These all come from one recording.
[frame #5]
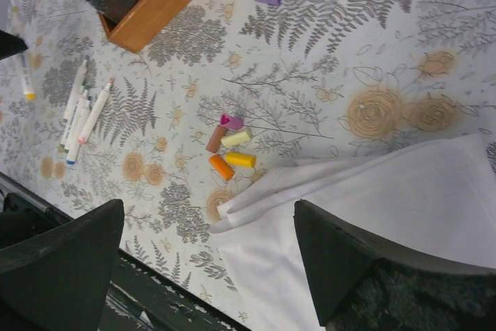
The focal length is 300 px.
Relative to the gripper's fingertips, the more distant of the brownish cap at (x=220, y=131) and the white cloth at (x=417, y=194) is the brownish cap.
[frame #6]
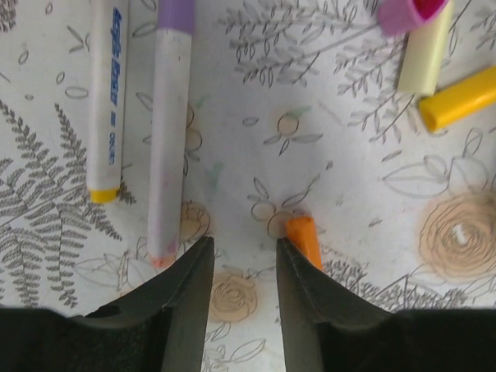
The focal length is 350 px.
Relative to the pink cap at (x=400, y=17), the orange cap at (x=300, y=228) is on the left in the image.
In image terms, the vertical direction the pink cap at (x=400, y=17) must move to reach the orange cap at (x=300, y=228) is down.
